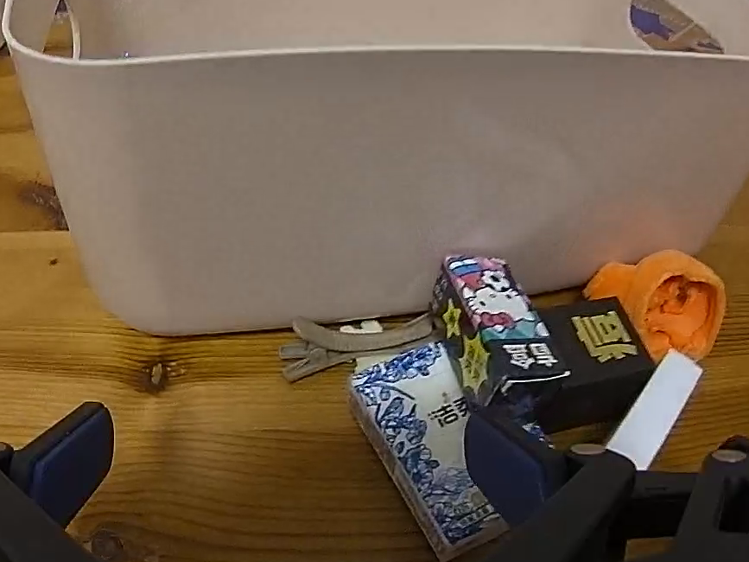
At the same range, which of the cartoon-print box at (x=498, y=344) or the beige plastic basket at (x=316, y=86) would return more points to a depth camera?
the beige plastic basket
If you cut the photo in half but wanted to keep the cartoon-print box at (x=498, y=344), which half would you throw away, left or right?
left
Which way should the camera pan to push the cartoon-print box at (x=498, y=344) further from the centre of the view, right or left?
left
